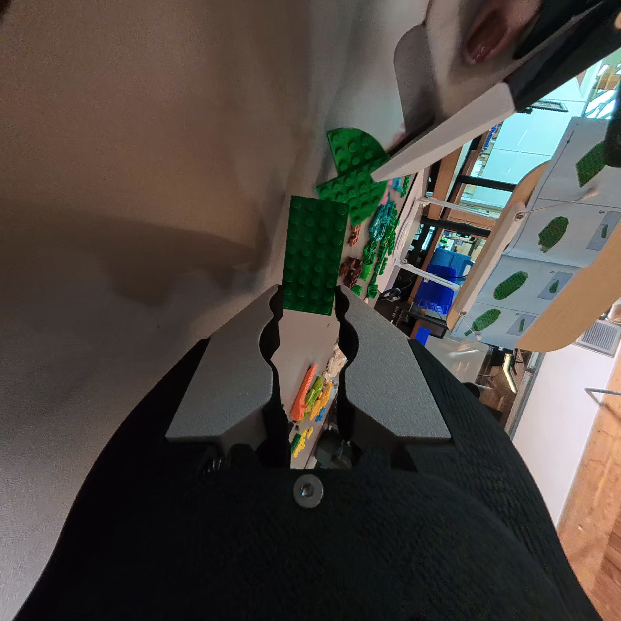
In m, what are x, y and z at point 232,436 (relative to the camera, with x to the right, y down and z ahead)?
(-0.019, 0.031, 0.064)

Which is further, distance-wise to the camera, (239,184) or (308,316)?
(308,316)

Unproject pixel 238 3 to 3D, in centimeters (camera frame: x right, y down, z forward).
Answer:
(-2.3, -9.7, 8.2)

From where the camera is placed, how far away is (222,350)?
0.292 ft

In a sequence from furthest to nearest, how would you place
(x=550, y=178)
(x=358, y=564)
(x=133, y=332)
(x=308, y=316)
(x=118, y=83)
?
1. (x=550, y=178)
2. (x=308, y=316)
3. (x=133, y=332)
4. (x=118, y=83)
5. (x=358, y=564)

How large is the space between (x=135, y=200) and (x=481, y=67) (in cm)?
15.3

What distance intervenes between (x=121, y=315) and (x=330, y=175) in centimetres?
15.2

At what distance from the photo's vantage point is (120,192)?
2.89 inches

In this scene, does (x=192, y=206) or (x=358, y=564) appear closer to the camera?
(x=358, y=564)

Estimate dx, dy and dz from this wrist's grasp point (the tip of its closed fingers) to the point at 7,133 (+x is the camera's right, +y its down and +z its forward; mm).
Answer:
(-61, -22, -101)

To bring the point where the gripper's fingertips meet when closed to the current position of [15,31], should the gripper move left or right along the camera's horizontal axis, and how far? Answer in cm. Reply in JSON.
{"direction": "left", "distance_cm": 5.5}

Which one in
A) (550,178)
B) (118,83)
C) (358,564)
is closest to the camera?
(358,564)

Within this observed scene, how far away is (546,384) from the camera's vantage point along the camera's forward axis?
324.1cm

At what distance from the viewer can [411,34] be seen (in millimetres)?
145

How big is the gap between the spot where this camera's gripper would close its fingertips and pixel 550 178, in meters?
0.432

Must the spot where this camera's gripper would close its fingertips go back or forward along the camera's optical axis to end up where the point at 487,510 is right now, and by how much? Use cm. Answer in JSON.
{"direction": "back", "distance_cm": 10.3}

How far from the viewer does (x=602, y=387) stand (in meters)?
3.068

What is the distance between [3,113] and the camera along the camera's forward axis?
51 millimetres

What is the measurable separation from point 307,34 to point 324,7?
0.017 meters

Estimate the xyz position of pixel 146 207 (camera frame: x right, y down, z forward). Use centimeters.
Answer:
(-5.1, -3.2, 8.1)

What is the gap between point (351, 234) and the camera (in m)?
0.262

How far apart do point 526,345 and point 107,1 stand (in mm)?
701

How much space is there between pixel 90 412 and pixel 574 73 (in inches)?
8.88

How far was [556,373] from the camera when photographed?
3229 millimetres

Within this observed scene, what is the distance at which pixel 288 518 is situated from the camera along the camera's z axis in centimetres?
4.6

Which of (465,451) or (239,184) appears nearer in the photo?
(465,451)

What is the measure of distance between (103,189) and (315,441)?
59.9 cm
